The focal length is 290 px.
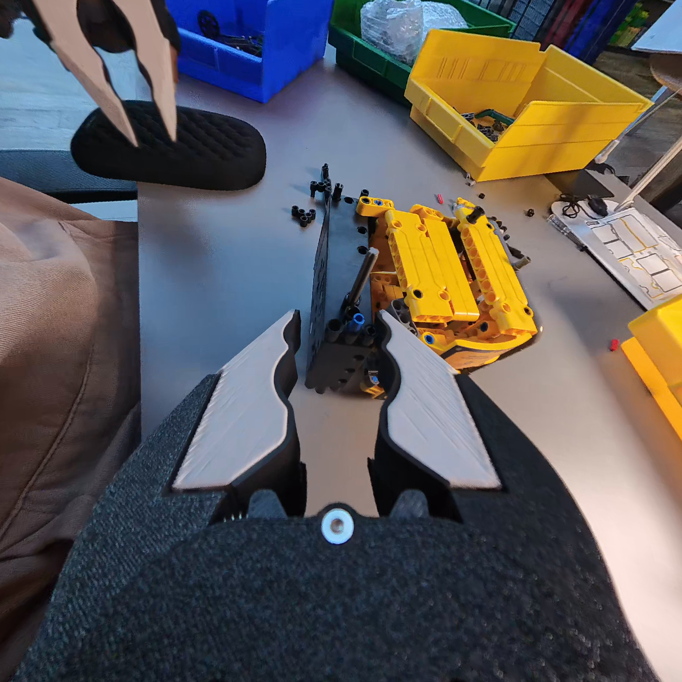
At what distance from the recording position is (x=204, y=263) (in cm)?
25.0

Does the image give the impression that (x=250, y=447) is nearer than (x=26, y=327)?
Yes

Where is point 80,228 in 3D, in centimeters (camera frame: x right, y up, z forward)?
(-21.5, 9.3, 23.6)

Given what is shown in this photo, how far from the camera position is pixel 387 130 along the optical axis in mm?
448

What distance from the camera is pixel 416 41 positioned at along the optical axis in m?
0.45

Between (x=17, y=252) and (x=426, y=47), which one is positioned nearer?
(x=17, y=252)

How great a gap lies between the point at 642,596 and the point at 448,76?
651 mm

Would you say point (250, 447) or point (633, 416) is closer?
point (250, 447)

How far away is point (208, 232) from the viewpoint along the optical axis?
10.57 inches

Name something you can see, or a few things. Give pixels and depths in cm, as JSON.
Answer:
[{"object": "hobby workshop bench", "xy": [228, 265], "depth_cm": 25.3}, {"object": "yellow-and-black brick model", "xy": [417, 280], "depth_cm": 14.7}]

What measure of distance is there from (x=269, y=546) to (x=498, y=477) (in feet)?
0.16

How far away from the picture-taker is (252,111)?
0.40 metres

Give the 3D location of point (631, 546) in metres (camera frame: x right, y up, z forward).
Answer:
(0.197, -0.139, 0.194)

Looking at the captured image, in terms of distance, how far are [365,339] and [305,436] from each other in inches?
3.71

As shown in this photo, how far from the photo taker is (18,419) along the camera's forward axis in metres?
0.13

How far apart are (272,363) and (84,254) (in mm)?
215

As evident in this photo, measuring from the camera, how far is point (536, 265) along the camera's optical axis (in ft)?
1.11

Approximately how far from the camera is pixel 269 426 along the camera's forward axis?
0.247 ft
